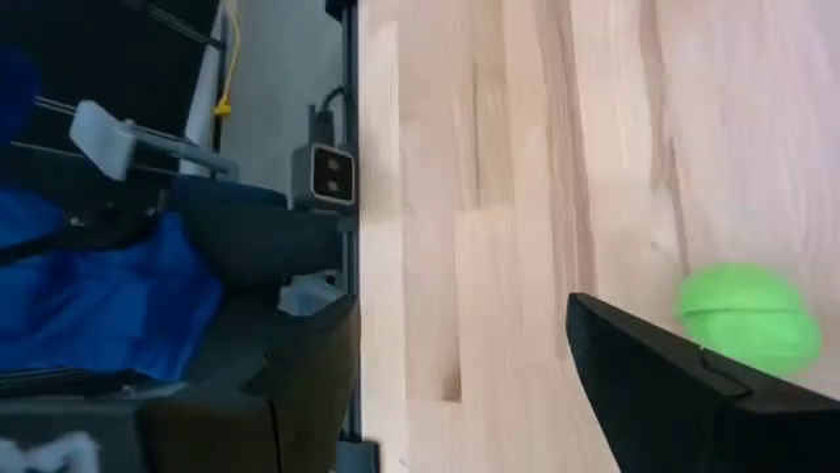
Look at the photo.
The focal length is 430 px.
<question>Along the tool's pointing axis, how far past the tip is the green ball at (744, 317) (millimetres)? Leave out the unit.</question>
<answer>58</answer>
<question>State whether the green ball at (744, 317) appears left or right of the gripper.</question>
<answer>right</answer>
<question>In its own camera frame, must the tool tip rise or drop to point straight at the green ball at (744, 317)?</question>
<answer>down</answer>
